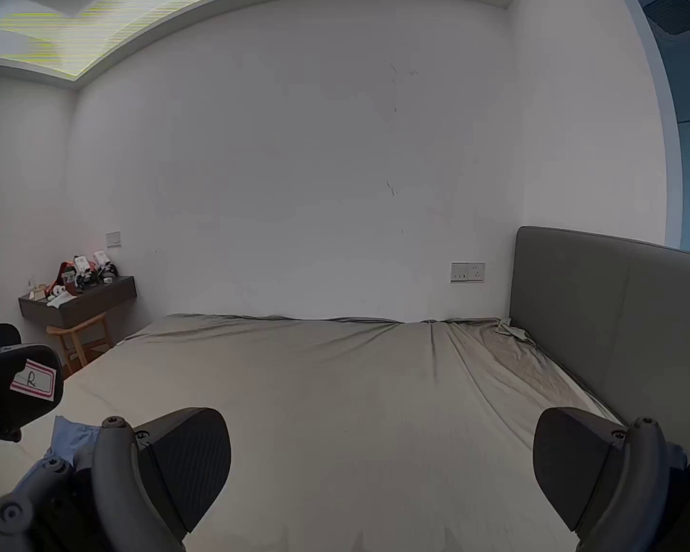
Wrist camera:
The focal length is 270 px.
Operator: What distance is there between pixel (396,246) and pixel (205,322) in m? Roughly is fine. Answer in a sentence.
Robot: A straight line from pixel (396,246) to pixel (205,322) would be 1.1 meters long.
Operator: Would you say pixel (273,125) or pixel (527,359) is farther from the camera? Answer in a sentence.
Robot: Given pixel (273,125) and pixel (527,359), the farther one from the lens is pixel (273,125).
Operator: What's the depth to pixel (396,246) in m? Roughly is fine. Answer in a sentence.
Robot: The scene depth at pixel (396,246) is 1.3 meters.
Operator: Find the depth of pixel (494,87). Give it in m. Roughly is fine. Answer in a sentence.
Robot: Pixel (494,87) lies at roughly 1.0 meters from the camera.
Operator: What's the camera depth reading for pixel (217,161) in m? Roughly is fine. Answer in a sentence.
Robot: The photo places pixel (217,161) at a depth of 1.3 meters.
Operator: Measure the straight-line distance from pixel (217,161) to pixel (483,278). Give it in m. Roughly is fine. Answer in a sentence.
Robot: The 3D distance between pixel (217,161) and pixel (483,278) comes to 1.5 meters.
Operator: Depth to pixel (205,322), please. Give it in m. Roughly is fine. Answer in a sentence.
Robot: Along the camera's viewing axis, pixel (205,322) is 1.3 meters out.
